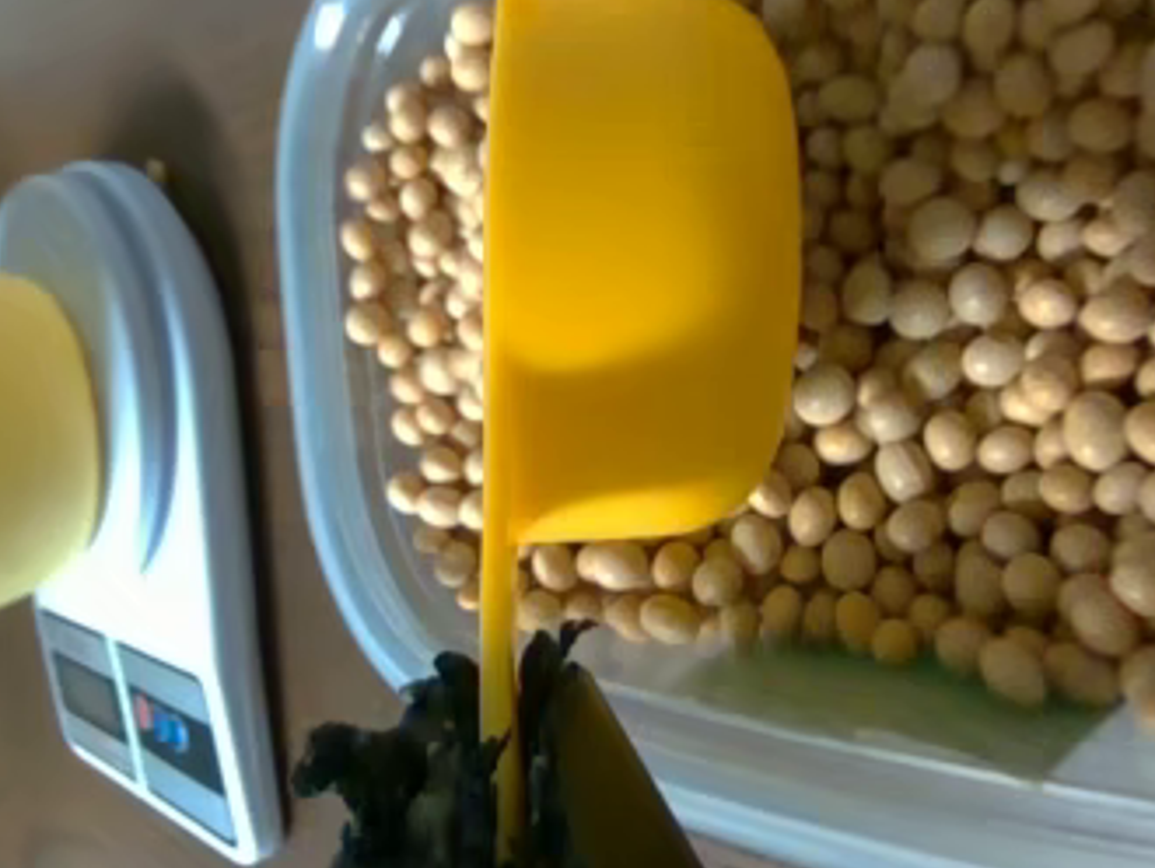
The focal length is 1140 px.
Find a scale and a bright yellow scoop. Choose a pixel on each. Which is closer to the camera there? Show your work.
Scale: at (145, 610), depth: about 36.2 cm
Bright yellow scoop: at (642, 187), depth: about 11.1 cm
Comparison: 11.1 < 36.2
Closer: bright yellow scoop
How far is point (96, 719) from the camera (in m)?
0.421
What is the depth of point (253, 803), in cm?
33.9
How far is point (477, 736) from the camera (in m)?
0.087
